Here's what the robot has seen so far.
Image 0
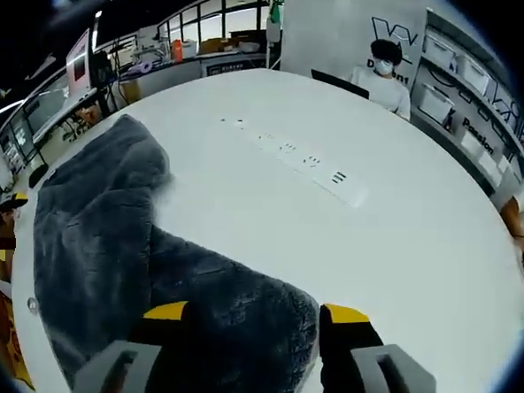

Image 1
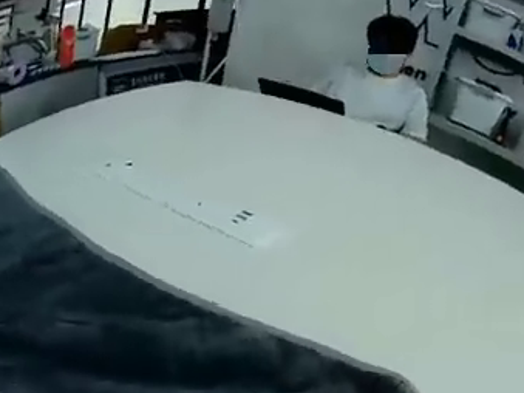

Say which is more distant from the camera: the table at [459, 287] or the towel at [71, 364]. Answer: The farther one is the table.
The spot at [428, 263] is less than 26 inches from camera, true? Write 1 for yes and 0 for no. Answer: 1
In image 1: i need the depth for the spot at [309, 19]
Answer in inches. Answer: Roughly 87.8 inches.
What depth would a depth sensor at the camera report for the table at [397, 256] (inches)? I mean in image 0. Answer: 6.2 inches or so.
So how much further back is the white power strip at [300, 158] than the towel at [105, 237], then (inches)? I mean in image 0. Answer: 5.6 inches farther.
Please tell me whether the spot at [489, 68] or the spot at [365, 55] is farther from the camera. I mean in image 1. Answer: The spot at [365, 55] is the more distant one.
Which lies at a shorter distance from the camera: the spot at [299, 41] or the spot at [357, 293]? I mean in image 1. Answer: Closer: the spot at [357, 293]
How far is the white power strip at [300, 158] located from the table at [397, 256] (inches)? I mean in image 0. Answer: Around 7.0 inches.
